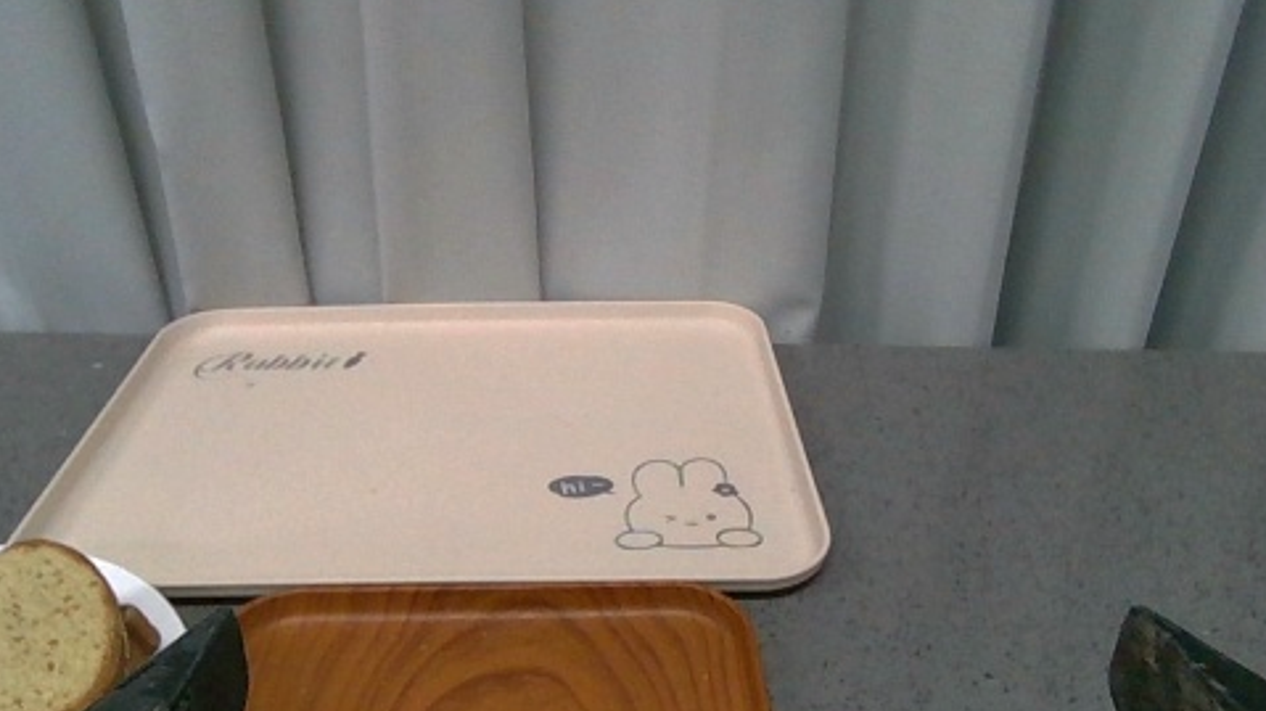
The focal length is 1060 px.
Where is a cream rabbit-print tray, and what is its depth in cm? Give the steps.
Pixel: (484, 440)
Endpoints: (71, 452), (798, 445)
Size in the image = √((798 − 71)² + (452 − 445)²) = 727 px
Physical size ≈ 37.6 cm
Depth = focal length × physical size / size in the image = 1060 × 37.6 / 727 = 54.8 cm
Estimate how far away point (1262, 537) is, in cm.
48.8
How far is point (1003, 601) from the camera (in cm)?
45.3
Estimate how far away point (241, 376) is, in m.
0.62
